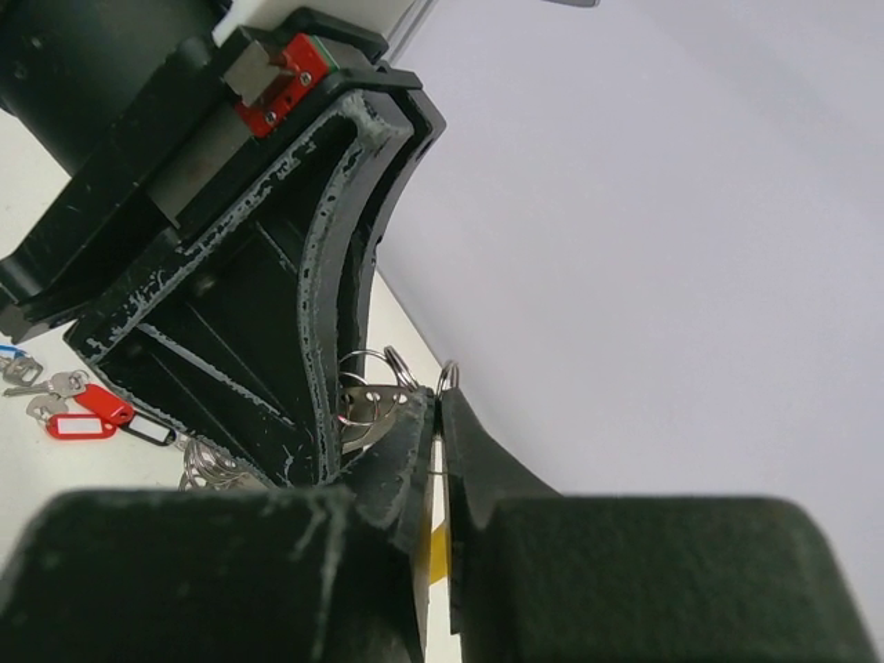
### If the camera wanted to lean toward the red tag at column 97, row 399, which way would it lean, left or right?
Left

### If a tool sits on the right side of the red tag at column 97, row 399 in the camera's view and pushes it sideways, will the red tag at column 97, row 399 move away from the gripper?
Yes

